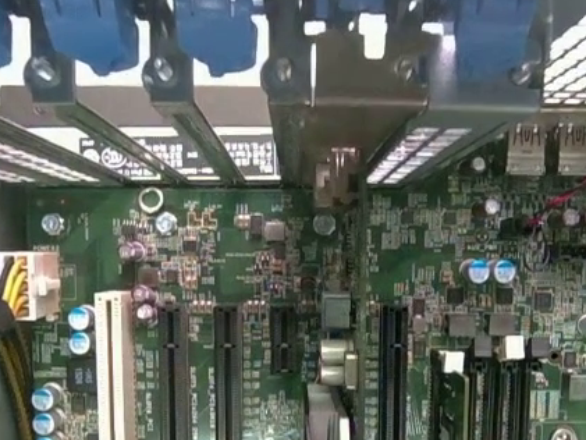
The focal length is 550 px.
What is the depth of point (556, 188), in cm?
20.3
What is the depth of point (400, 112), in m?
0.10
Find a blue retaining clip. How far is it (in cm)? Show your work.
Location: (84, 18)
Edge pixels: (46, 23), (133, 8)
Span in pixels = sqrt((133 - 46)^2 + (23 - 8)^2) = 88 px
Actual span: about 1.3 cm
Depth = focal length * actual span / span in pixels = 550 * 1.3 / 88 = 8.1 cm
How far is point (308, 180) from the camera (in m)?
0.19
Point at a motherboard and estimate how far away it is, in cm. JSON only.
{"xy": [237, 255], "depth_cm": 20.4}
